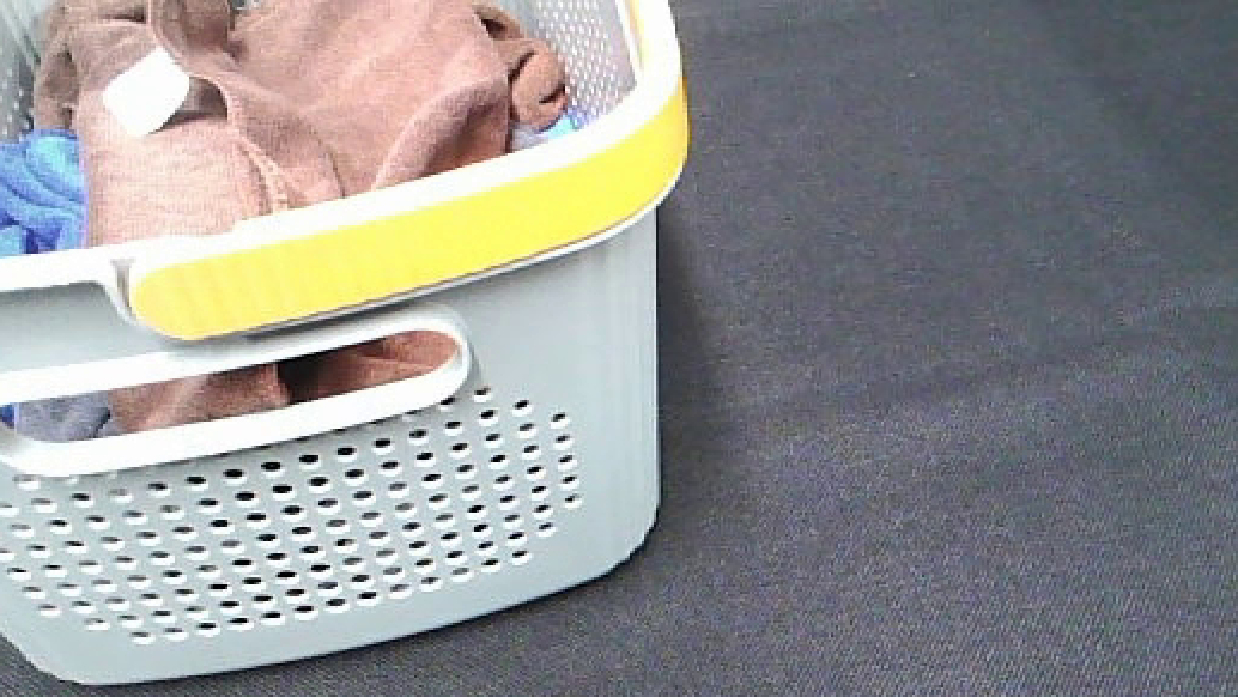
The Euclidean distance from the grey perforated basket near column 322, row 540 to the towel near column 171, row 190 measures 17 cm.
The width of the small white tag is 3 cm.
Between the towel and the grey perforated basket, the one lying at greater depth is the towel.
